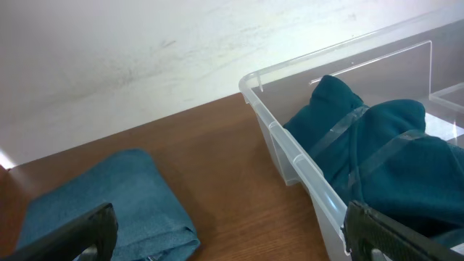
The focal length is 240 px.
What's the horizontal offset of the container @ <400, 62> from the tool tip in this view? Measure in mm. 244 mm right
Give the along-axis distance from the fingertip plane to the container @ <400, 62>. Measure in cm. 27.8 cm
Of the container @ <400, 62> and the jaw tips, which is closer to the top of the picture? the container @ <400, 62>
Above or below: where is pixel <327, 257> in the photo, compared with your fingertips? below
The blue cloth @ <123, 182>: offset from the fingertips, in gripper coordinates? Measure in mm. 155 mm left; 139 mm down; 195 mm forward
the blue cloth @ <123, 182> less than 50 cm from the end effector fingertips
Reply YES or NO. YES
